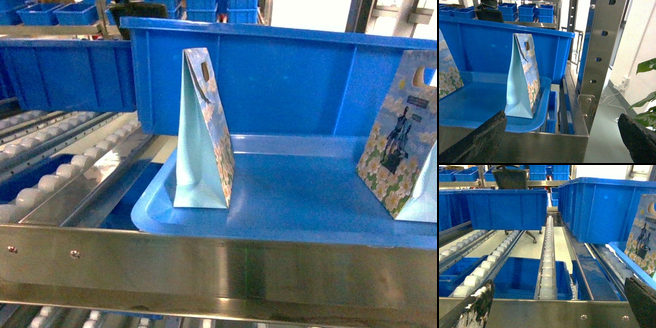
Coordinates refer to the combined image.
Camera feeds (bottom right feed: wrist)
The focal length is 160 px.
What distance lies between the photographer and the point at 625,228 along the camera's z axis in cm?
44.1

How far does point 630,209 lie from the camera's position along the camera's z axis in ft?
1.368

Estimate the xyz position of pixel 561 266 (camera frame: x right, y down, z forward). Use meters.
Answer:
(0.077, 0.115, 0.902)

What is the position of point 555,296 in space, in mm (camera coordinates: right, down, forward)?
(13, 85, 270)

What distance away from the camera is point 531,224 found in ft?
2.296

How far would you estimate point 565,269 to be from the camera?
82.9cm

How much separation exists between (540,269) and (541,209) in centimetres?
37.1

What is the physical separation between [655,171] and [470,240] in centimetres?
94.5

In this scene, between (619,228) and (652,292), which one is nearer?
(652,292)

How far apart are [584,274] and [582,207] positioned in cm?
19.1

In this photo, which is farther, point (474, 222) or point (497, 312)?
point (474, 222)

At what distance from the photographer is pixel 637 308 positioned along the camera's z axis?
8.9 cm

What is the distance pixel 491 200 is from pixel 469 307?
65.2 cm

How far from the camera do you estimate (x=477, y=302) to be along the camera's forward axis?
79mm

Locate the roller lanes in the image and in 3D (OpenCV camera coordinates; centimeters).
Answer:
(547, 260), at (0.1, 3.5, 40.0)

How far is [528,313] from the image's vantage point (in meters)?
0.220

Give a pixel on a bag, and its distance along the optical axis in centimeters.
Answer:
(648,240), 29.4 centimeters

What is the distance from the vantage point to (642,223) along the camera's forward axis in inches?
12.54

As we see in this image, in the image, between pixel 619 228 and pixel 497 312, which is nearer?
pixel 497 312
